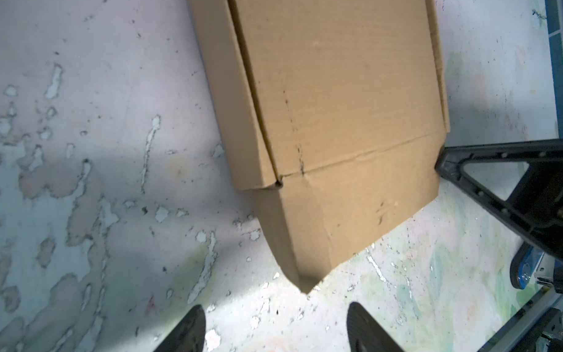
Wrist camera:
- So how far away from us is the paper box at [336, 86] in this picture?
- The z-distance from the camera to the paper box at [336, 86] is 4.3 inches.
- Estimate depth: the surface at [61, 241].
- The camera's distance to the surface at [61, 241] comes out to 3.8 inches.
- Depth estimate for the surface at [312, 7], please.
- In camera coordinates, the surface at [312, 7] has a depth of 4.2 inches.
